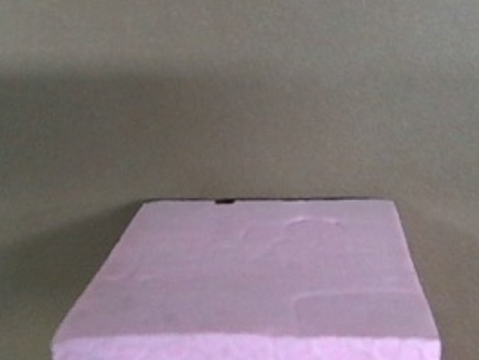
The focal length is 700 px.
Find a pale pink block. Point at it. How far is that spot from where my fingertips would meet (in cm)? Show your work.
Where the fingertips would meet: pixel (264, 348), depth ~ 16.4 cm
Pale pink block: pixel (263, 320), depth ~ 10.9 cm
Forward = object depth - fingertip depth = 10.9 - 16.4 = -5.5 cm
Right of the fingertips ~ 0.4 cm
Down from the fingertips ~ -2.4 cm
Distance = sqrt(forward**2 + right**2 + down**2) = sqrt((-5.5)**2 + 0.4**2 + (-2.4)**2) = 6.0 cm
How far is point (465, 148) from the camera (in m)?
0.172
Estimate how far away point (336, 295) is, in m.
0.119
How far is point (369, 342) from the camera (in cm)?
10.4
